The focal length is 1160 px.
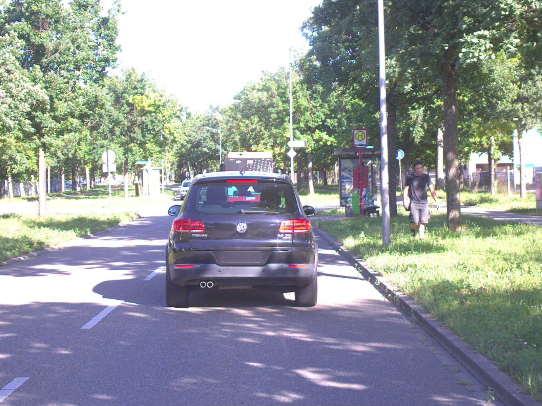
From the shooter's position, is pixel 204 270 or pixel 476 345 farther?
pixel 204 270

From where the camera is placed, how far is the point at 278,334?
11.7 meters

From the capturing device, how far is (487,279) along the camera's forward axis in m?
14.8

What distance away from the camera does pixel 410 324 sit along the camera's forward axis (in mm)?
12570

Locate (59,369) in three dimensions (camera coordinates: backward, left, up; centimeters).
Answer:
(-945, 172, -135)

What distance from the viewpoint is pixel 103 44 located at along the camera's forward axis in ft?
149

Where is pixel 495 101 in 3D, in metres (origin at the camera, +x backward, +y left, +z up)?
(-36.92, -7.16, 3.21)

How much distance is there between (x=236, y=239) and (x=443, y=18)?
13.8 metres

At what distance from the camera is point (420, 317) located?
13.1 metres

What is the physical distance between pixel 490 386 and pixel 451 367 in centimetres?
91

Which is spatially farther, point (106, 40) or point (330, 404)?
point (106, 40)

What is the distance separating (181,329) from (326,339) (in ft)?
5.13

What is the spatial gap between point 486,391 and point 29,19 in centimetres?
3763

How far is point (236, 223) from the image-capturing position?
42.6 feet

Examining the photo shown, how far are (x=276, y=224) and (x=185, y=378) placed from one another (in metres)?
4.40

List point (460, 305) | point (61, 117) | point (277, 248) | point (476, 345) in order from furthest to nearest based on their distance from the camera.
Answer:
1. point (61, 117)
2. point (277, 248)
3. point (460, 305)
4. point (476, 345)

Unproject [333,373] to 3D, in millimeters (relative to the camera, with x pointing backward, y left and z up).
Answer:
(-9399, -504, -1374)

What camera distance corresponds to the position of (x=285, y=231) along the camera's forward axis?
13.0 m

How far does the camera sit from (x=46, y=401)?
8223mm

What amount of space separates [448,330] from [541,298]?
61.8 inches

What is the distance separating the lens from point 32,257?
25744 millimetres

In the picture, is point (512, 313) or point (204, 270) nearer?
point (512, 313)

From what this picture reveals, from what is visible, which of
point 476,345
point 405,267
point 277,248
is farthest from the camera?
point 405,267
